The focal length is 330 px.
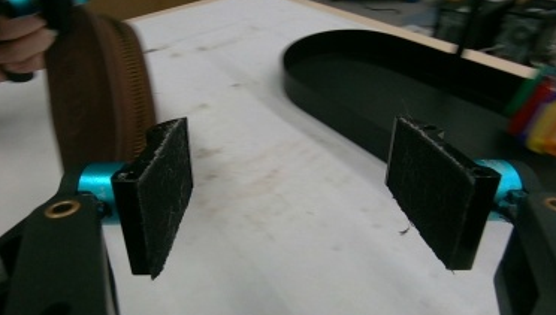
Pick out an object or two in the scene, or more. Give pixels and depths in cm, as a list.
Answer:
- pouch (97, 91): 17.6 cm

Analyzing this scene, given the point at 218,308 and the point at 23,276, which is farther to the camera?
the point at 218,308

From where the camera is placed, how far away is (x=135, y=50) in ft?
0.592

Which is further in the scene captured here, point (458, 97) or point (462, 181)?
point (458, 97)

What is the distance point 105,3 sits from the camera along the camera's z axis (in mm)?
1604

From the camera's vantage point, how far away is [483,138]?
0.283 m

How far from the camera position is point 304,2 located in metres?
0.615

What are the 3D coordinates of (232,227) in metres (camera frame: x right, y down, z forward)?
(-0.031, 0.047, 0.218)

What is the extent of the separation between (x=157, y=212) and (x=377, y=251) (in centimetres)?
16.0

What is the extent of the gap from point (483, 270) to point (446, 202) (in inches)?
5.87

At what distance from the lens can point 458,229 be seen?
0.244 ft

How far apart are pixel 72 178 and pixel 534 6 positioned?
187.6cm

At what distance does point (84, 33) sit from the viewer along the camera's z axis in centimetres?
17.9

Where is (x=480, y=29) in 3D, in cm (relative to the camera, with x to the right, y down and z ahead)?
(84.6, -53.8, 138.7)

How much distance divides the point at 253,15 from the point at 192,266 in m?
0.459

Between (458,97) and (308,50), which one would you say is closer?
(458,97)

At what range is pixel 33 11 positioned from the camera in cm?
18.7

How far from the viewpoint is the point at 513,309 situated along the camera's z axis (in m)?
0.067
